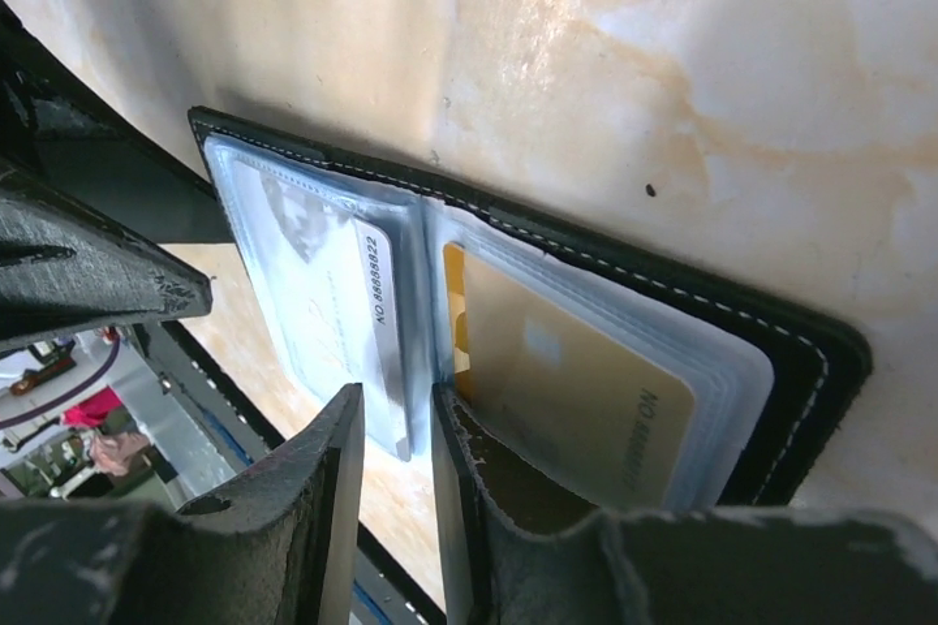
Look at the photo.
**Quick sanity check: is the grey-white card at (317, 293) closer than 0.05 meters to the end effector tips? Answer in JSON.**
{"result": true}

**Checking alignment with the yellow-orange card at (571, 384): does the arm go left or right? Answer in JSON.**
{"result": "right"}

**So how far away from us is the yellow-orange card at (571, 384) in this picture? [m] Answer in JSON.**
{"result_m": 0.107}

